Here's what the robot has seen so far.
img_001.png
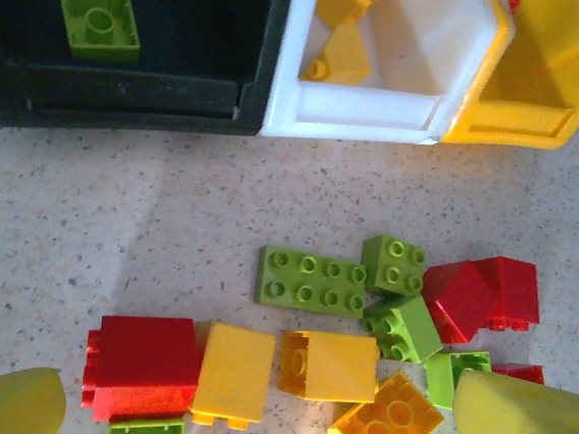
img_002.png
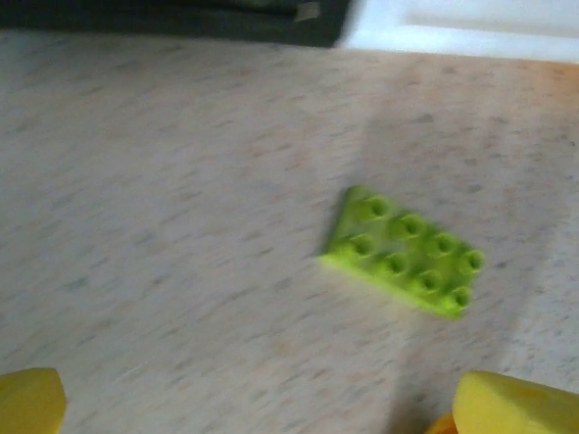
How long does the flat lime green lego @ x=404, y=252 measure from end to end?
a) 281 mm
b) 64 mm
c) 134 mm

b

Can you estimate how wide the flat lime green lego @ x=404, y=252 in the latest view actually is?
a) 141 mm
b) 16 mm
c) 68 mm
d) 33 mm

d

